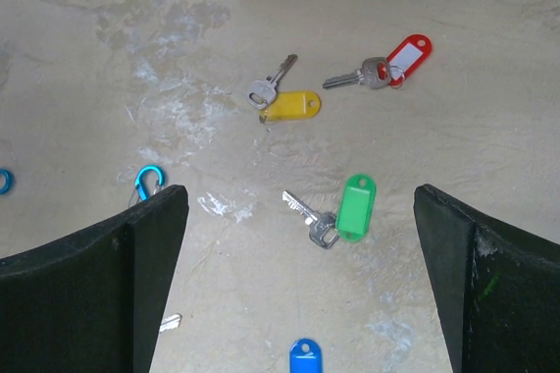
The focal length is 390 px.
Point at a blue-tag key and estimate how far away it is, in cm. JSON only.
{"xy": [306, 362], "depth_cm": 26.4}
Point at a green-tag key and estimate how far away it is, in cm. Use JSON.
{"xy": [354, 207], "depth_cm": 27.8}
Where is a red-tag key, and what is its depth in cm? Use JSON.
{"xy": [406, 59], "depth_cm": 29.5}
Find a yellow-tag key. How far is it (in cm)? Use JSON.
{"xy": [291, 103], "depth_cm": 30.1}
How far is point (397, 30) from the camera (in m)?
0.302
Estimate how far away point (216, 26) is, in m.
0.328
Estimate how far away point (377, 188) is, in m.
0.282
